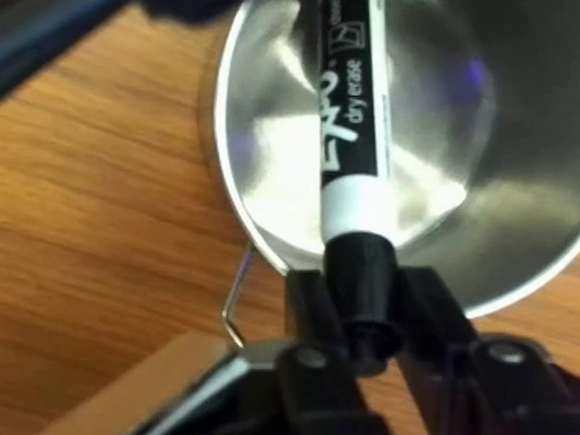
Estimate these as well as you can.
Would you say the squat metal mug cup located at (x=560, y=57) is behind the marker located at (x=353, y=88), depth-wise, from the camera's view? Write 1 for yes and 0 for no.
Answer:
1
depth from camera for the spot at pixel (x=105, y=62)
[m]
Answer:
~0.231 meters
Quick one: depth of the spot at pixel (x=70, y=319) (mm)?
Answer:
~234 millimeters
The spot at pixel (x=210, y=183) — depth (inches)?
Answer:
~9.4 inches
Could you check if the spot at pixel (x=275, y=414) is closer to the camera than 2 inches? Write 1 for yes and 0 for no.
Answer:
0
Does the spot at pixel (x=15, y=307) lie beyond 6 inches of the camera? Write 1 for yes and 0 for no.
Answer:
1
